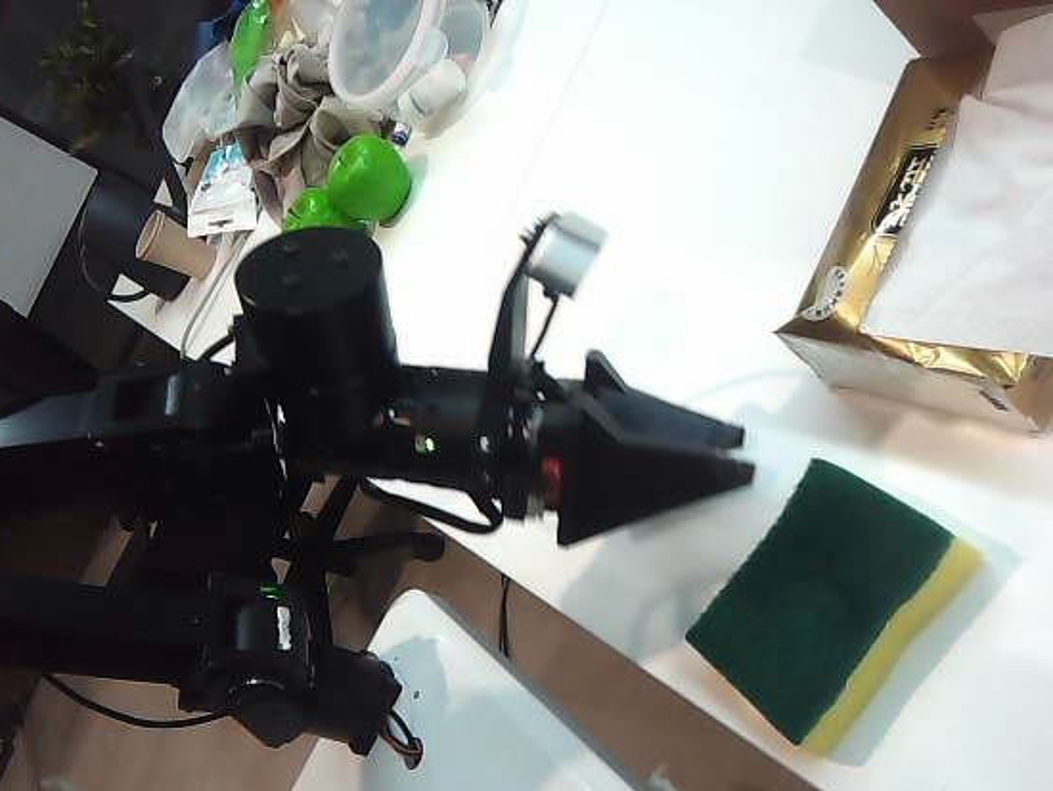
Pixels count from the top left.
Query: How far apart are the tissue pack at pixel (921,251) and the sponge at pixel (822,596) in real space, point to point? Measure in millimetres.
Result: Approximately 142 mm.
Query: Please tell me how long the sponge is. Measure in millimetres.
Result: 103 mm end to end.
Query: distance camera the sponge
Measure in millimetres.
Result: 363 mm.
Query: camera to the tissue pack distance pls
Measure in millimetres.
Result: The depth is 339 mm.
